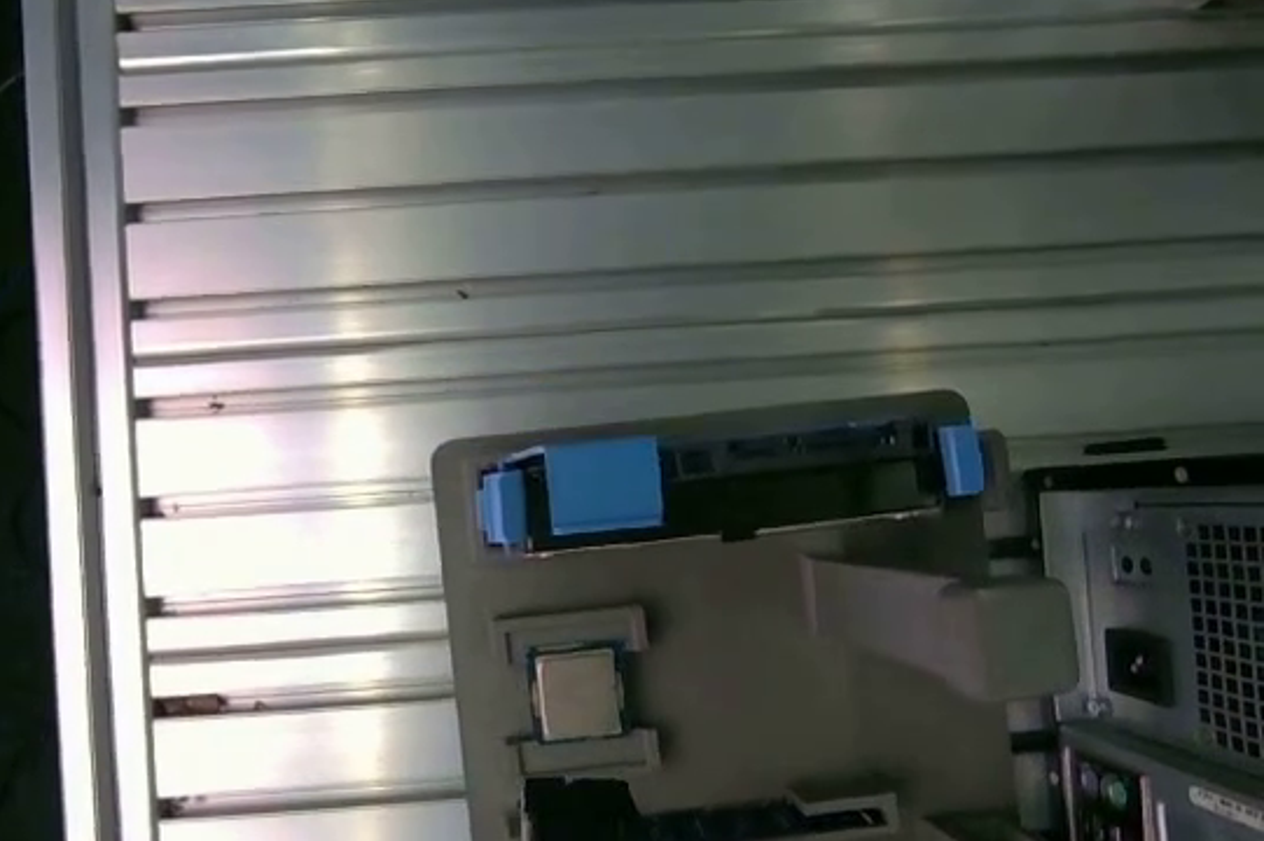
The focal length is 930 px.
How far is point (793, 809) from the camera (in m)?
0.355
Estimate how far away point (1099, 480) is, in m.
0.330
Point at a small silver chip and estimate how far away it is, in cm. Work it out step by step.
Pixel: (575, 685)
Edges: (573, 649), (581, 740)
Apparent span = sqrt((581 - 573)^2 + (740 - 649)^2) = 91 px
Physical span ≈ 3.4 cm
Depth = focal length * physical span / apparent span = 930 * 3.4 / 91 = 34.7 cm
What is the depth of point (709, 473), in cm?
21.8
